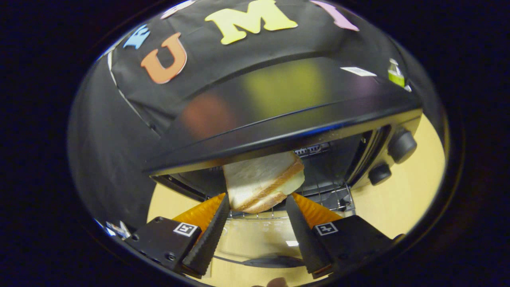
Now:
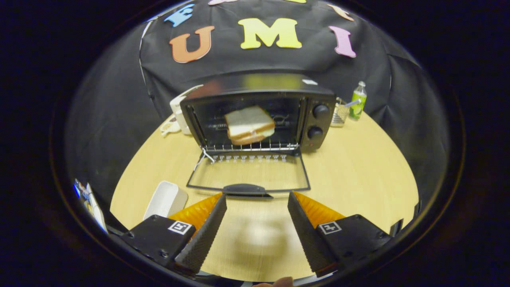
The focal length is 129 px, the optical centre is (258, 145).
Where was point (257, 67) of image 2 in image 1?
[255, 62]
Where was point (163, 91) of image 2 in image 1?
[161, 118]
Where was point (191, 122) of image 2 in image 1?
[179, 184]
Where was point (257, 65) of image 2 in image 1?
[254, 59]
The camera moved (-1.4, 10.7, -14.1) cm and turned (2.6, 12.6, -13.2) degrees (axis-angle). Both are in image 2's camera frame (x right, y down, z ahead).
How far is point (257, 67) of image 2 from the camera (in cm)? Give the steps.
Match in image 1: (255, 62)
Lens distortion: too large to triangulate
Estimated depth ~ 58.1 cm
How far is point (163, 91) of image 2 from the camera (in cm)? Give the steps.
Match in image 1: (161, 118)
Lens distortion: too large to triangulate
Estimated depth ~ 60.1 cm
